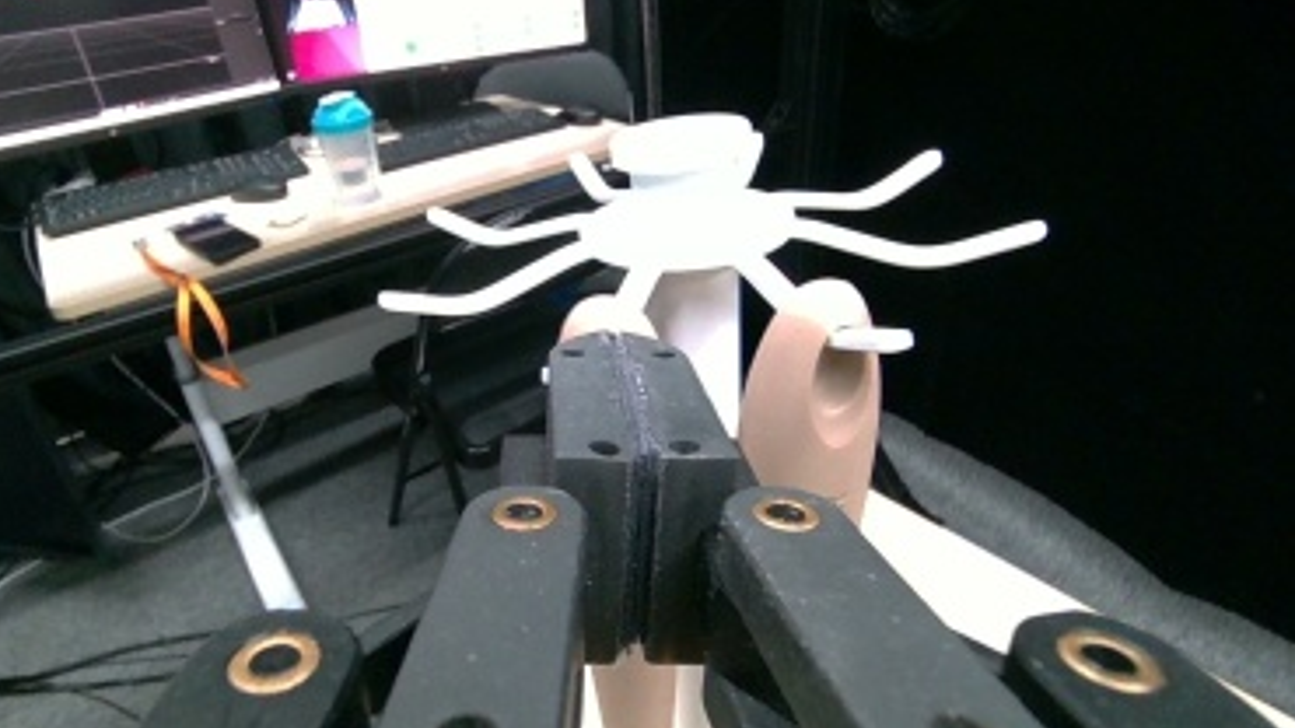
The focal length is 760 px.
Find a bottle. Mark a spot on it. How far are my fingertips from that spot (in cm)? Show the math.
Where the fingertips would meet: pixel (626, 413), depth ≈ 11.2 cm
Bottle: pixel (344, 145), depth ≈ 115.7 cm
Forward = object depth - fingertip depth = 115.7 - 11.2 = 104.5 cm
Right of the fingertips ≈ -33.7 cm
Down from the fingertips ≈ -39.0 cm
Straight-line distance = sqrt(forward^2 + right^2 + down^2) = sqrt(104.5^2 + (-33.7)^2 + (-39.0)^2) = 116.5 cm
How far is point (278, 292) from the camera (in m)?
0.980
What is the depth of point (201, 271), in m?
1.030
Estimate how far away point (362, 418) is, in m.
2.098
